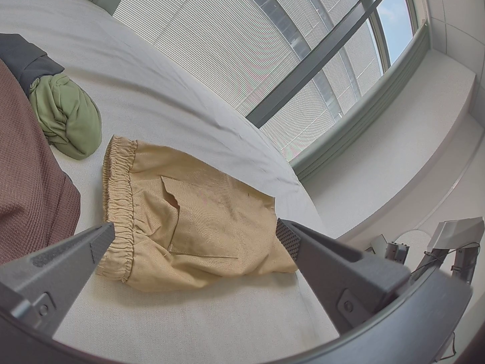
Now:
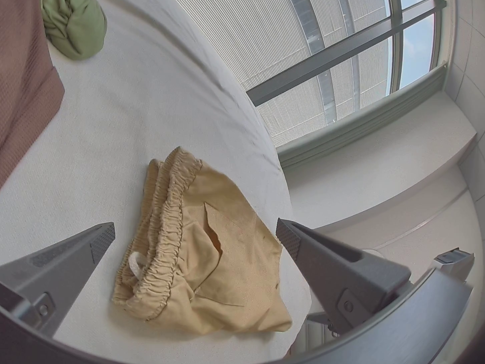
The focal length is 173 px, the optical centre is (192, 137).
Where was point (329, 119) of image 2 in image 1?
[334, 113]
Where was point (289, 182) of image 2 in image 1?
[310, 191]
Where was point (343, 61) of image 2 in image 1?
[332, 57]
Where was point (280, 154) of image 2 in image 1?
[295, 167]
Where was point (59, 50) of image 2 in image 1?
[64, 154]
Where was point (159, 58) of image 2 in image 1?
[155, 125]
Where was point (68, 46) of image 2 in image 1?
[72, 150]
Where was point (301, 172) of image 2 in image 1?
[321, 178]
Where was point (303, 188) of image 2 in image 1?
[328, 193]
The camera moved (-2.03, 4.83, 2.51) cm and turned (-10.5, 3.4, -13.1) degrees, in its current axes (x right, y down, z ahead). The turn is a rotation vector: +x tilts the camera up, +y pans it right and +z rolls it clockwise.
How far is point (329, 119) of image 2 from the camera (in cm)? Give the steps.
Same point in image 1: (334, 113)
Lens distortion: too large to triangulate
Estimated depth ≈ 150.7 cm
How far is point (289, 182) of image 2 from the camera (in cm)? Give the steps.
Same point in image 1: (310, 191)
Lens distortion: too large to triangulate
Estimated depth ≈ 183.8 cm
